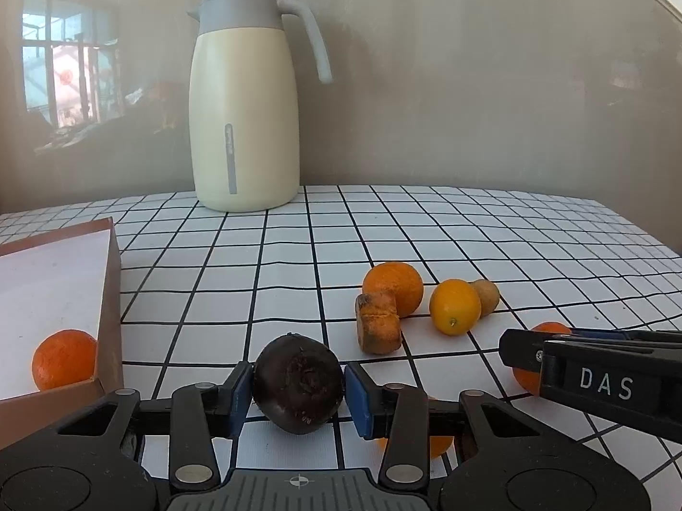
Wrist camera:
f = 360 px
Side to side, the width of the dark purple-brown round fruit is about 0.038m.
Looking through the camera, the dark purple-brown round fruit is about 0.135m away.
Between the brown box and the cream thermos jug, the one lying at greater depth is the cream thermos jug.
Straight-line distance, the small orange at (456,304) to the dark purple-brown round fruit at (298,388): 0.118m.
